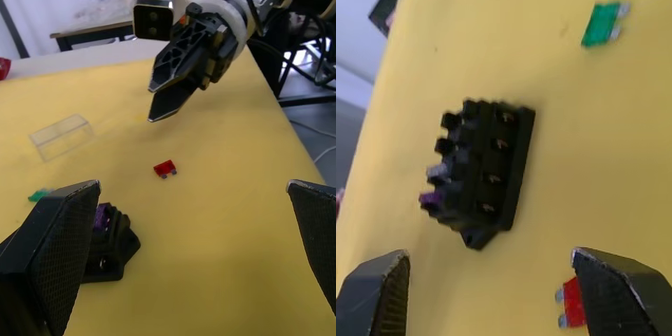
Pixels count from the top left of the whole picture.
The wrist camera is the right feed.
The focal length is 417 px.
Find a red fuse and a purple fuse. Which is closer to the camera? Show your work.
Red fuse: at (572, 300), depth ≈ 14.3 cm
Purple fuse: at (431, 201), depth ≈ 21.1 cm
Depths: 14.3 < 21.1
Closer to the camera: red fuse
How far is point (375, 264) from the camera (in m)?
0.085
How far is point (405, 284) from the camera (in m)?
0.092
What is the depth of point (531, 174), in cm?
19.5
